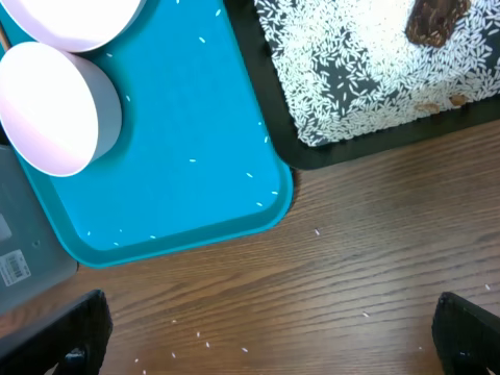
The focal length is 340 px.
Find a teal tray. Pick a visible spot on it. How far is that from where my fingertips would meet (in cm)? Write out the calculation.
Where the fingertips would meet: at (269, 310), depth: about 9.5 cm
Teal tray: at (188, 188), depth: about 33.5 cm
Forward = object depth - fingertip depth = 33.5 - 9.5 = 24.0 cm
Right of the fingertips: about -8.1 cm
Down from the fingertips: about -3.3 cm
Straight-line distance = sqrt(forward^2 + right^2 + down^2) = sqrt(24.0^2 + (-8.1)^2 + (-3.3)^2) = 25.5 cm
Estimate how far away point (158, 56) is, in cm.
30.2
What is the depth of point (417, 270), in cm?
29.3
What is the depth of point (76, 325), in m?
0.079
